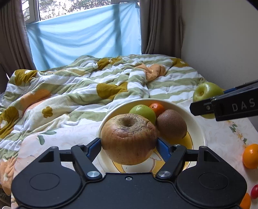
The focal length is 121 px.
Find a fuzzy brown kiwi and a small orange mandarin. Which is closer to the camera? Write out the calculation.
Fuzzy brown kiwi: pixel (172, 126), depth ≈ 19.8 cm
Small orange mandarin: pixel (157, 107), depth ≈ 23.3 cm
Depths: 19.8 < 23.3
Closer: fuzzy brown kiwi
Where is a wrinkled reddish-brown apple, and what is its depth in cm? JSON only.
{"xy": [129, 138], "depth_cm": 11.4}
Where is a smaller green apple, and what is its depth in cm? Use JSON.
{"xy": [143, 111], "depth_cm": 20.8}
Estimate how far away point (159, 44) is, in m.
1.127
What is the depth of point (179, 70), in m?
0.791
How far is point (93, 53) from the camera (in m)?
1.191
